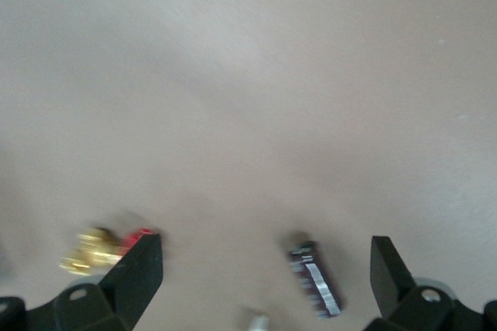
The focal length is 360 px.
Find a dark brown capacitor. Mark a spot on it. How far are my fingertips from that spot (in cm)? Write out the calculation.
Where the fingertips would meet: at (266, 254), depth: about 16.4 cm
Dark brown capacitor: at (308, 267), depth: about 31.3 cm
Ahead = object depth - fingertip depth = 31.3 - 16.4 = 14.9 cm
Right of the fingertips: about 2.8 cm
Down from the fingertips: about 6.8 cm
Total distance = sqrt(ahead^2 + right^2 + down^2) = sqrt(14.9^2 + 2.8^2 + 6.8^2) = 16.6 cm
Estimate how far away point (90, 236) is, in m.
0.33
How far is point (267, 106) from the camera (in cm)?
33.0
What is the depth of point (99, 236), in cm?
33.1
